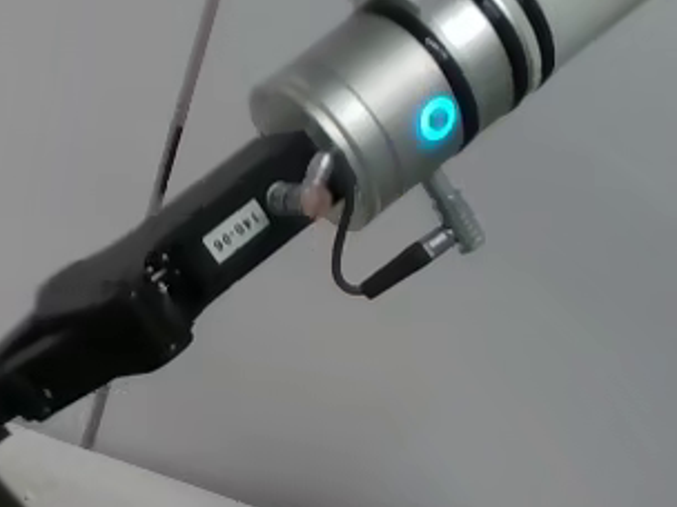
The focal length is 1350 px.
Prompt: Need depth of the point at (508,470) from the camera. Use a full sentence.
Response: Looking through the camera, the point at (508,470) is about 77.0 centimeters away.

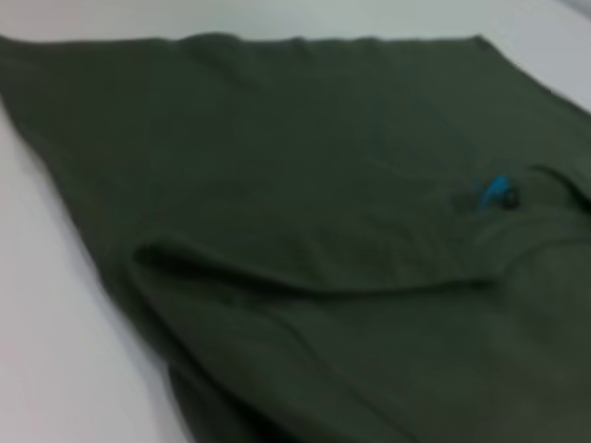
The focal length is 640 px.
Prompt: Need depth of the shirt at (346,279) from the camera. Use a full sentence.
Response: Looking through the camera, the shirt at (346,279) is about 33.3 centimeters away.

